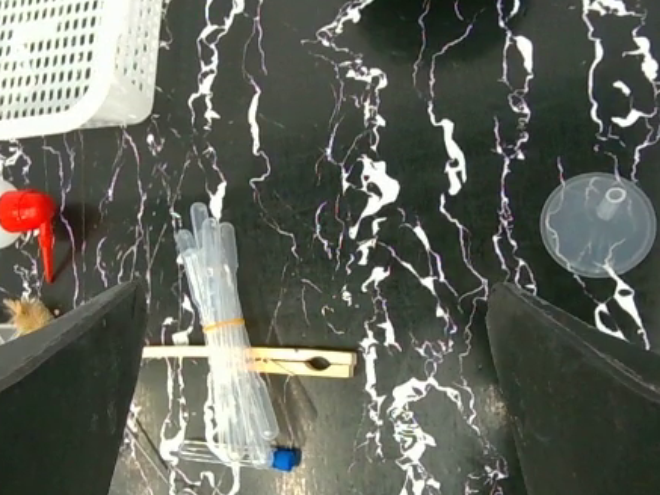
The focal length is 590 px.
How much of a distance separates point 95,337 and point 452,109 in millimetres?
329

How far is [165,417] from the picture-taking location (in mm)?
441

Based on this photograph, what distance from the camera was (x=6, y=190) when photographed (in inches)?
18.49

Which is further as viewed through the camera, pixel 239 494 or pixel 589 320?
pixel 239 494

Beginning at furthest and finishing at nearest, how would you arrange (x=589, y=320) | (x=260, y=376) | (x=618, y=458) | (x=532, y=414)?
1. (x=260, y=376)
2. (x=589, y=320)
3. (x=532, y=414)
4. (x=618, y=458)

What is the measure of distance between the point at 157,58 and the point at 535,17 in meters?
0.294

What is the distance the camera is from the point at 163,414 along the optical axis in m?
0.442

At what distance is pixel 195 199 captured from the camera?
0.453 metres

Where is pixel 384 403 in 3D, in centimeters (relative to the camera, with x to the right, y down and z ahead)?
(3.5, 10.2, 39.1)

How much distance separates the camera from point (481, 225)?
1.256 feet

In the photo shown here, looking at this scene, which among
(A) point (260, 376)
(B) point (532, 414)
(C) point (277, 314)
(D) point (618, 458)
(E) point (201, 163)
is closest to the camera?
(D) point (618, 458)

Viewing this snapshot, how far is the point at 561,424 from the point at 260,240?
34.1 cm

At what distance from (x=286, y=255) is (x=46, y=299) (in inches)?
8.56

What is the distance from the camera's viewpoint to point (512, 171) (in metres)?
0.380

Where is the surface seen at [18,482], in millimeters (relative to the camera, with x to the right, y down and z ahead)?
(-46, 35, 88)

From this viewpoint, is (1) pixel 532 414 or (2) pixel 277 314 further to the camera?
(2) pixel 277 314

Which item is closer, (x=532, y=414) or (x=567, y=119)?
(x=532, y=414)

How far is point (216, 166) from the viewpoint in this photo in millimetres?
450

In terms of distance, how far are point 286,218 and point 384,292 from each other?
9.0cm

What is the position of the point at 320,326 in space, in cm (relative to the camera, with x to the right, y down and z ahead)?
(-0.6, 5.4, 41.0)

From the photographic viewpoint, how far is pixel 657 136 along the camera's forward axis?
0.355 m

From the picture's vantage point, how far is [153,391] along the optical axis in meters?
0.447

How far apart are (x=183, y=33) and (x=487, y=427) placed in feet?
1.227
